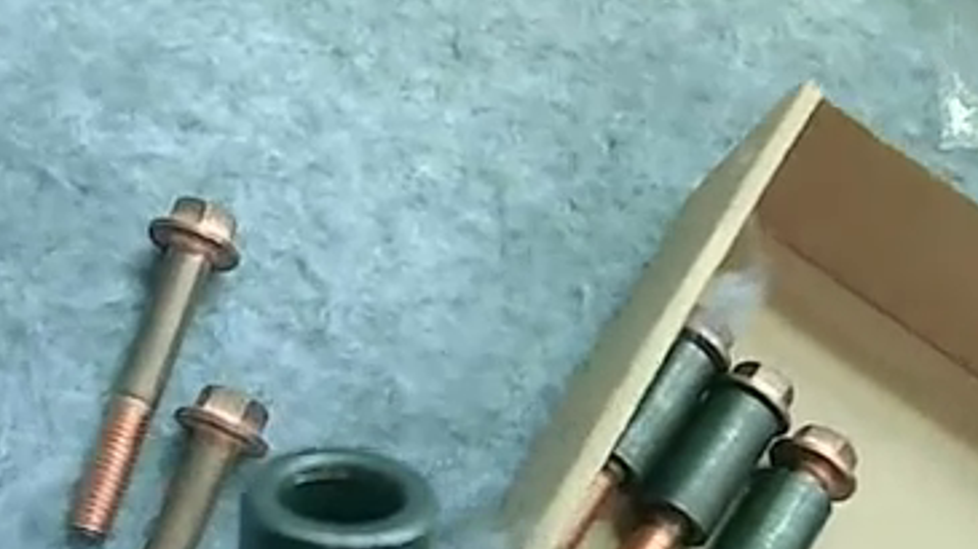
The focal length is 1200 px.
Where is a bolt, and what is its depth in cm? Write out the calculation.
Location: (194, 234)
Edges: (112, 528), (206, 201)
Size in the image = sqrt((206 - 112)^2 + (528 - 201)^2) = 340 px
Physical size ≈ 7.2 cm
Distance = focal length * physical size / size in the image = 1200 * 7.2 / 340 = 25.4 cm
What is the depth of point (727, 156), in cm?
29.1
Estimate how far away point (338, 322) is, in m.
0.275
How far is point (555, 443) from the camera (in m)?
0.255
